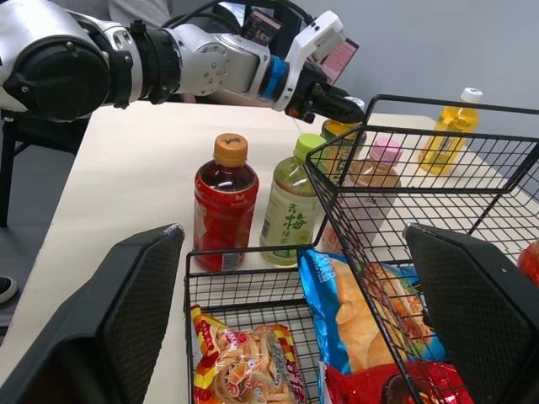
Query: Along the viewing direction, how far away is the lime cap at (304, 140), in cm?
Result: 30.8 centimetres
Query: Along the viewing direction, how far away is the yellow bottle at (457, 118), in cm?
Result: 54.8 centimetres
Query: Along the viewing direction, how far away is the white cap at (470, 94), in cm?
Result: 54.0 centimetres
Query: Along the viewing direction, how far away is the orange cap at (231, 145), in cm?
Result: 28.2 centimetres
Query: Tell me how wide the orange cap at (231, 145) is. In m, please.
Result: 0.028 metres
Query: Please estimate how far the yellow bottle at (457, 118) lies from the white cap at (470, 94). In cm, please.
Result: 4.1 centimetres
